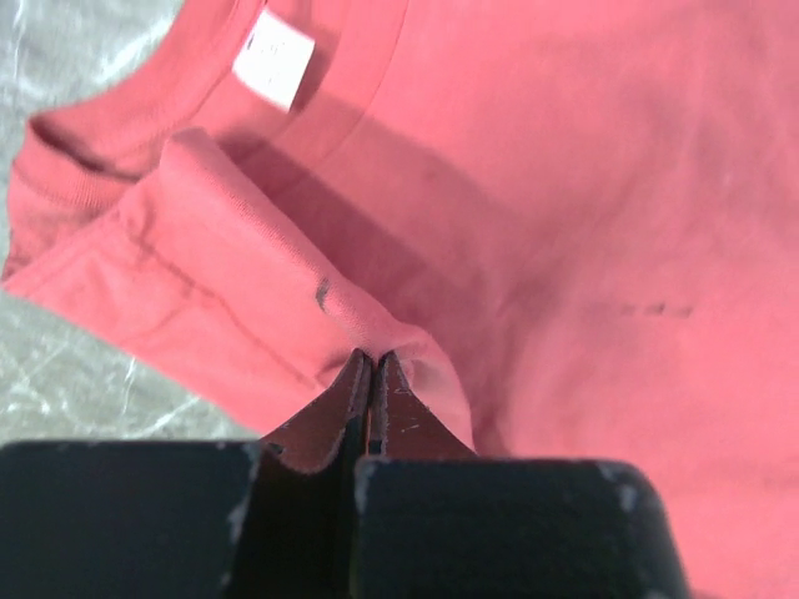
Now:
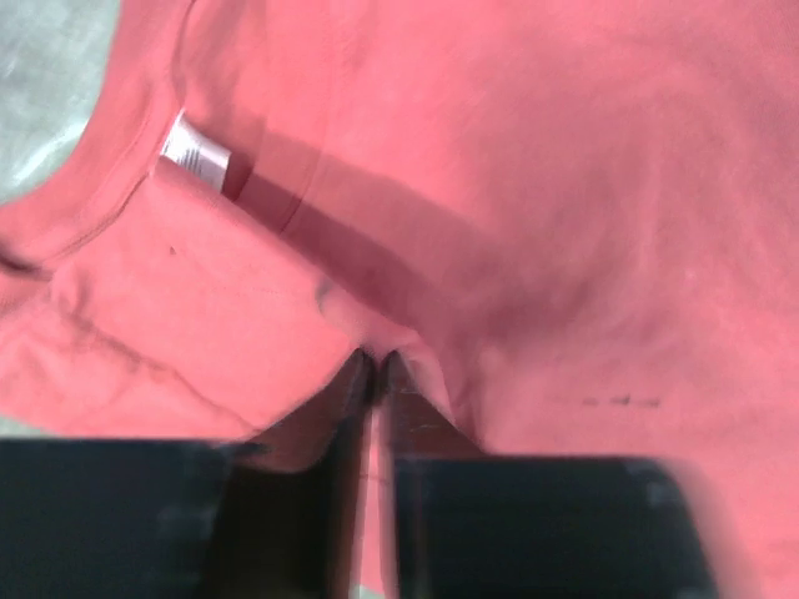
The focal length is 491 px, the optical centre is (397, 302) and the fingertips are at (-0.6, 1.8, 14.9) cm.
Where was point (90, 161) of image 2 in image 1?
[174, 56]
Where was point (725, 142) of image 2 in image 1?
[766, 47]
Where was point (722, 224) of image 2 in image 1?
[758, 128]
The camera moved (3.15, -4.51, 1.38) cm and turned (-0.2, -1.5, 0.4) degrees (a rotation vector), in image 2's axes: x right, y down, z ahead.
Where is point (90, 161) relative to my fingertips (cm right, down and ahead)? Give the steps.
In image 1: (174, 56)
Lens distortion: small
With the camera's turn undone = (174, 56) rotated by (0.2, 1.5, -0.4) degrees = (187, 58)
Shift in y = 58 − 161 = -103 px
Pixels from centre = 58 − 302 = -244 px
Depth = (focal length × move down − pixels from centre × move ahead) ÷ shift = (491 × (-4.51) − (-244) × 1.38) ÷ (-103) = (-2214.41 − (-336.72)) ÷ (-103) = -1877.69 ÷ (-103) = 18.2 cm
Right of the camera ≈ -11.6 cm
Down from the camera ≈ -5.3 cm
From the fingertips = (right, down, depth) − fingertips = (-11.6, -5.3, 18.2) − (-0.6, 1.8, 14.9) = (-11.0, -7.1, 3.3) cm
Between the fingers? no
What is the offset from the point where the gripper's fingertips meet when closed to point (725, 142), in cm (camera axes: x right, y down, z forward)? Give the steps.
In image 1: (766, 47)
Lens distortion: small
With the camera's turn undone = (766, 47) rotated by (0.2, 1.5, -0.4) degrees = (785, 37)
Shift in y = 37 − 142 = -105 px
Pixels from centre = 37 − 302 = -265 px
Depth = (focal length × move down − pixels from centre × move ahead) ÷ shift = (491 × (-4.51) − (-265) × 1.38) ÷ (-105) = (-2214.41 − (-365.7)) ÷ (-105) = -1848.71 ÷ (-105) = 17.6 cm
Right of the camera ≈ 12.0 cm
Down from the camera ≈ -5.8 cm
From the fingertips = (right, down, depth) − fingertips = (12.0, -5.8, 17.6) − (-0.6, 1.8, 14.9) = (12.6, -7.6, 2.7) cm
Between the fingers? no
